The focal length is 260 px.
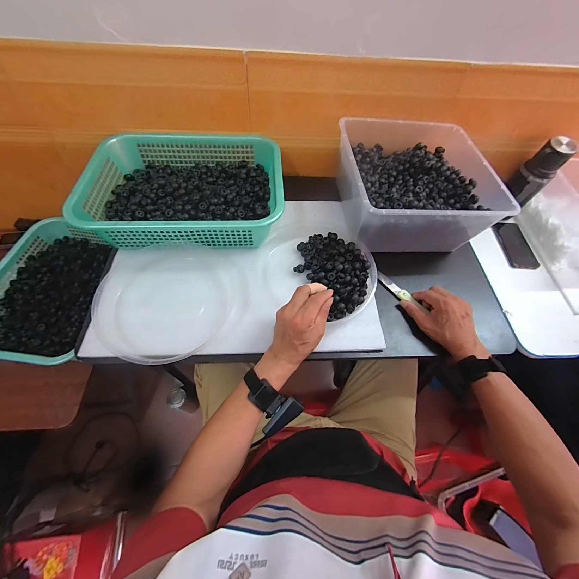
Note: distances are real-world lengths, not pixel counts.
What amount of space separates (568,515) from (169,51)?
0.90 m

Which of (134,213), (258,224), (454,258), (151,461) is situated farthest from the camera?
(151,461)

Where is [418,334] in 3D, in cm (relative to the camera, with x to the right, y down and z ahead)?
(24.7, 8.7, 50.3)

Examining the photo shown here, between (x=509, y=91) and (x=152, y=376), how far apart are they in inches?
56.57

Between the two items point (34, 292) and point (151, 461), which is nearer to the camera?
point (34, 292)

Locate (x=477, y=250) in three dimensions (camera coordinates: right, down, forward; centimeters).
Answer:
(54.7, -11.2, 76.4)

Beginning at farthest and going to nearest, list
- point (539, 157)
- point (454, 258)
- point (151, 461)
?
point (151, 461)
point (539, 157)
point (454, 258)

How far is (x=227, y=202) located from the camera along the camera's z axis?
1.792ft

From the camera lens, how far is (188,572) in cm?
20.6

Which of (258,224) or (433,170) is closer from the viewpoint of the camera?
(258,224)

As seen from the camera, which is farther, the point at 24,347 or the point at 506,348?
the point at 24,347

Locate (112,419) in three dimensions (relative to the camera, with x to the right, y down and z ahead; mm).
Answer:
(-696, 512, 1033)

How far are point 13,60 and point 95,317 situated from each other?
0.50 meters

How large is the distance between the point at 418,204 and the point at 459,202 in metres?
0.14

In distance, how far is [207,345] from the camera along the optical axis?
450 millimetres

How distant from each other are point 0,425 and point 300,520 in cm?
72.2

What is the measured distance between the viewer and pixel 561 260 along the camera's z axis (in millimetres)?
724

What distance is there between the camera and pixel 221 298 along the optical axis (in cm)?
50.5

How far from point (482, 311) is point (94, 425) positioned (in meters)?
1.32

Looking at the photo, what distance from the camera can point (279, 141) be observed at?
0.65 m

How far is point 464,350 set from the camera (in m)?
0.45

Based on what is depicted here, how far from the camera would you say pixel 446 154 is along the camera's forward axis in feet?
2.11

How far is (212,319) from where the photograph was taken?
0.48 m
